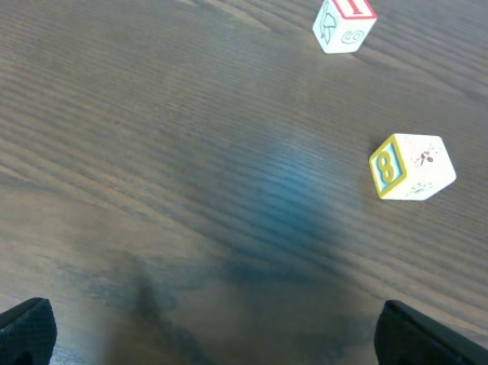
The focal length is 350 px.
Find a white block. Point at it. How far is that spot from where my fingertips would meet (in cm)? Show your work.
Where the fingertips would meet: at (209, 319), depth: about 9.5 cm
White block: at (345, 19), depth: about 24.3 cm
Forward = object depth - fingertip depth = 24.3 - 9.5 = 14.8 cm
Right of the fingertips: about 9.3 cm
Down from the fingertips: about -15.6 cm
Straight-line distance = sqrt(forward^2 + right^2 + down^2) = sqrt(14.8^2 + 9.3^2 + (-15.6)^2) = 23.4 cm
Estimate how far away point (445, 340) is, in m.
0.07
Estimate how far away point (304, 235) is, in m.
0.20
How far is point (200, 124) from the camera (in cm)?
22.1
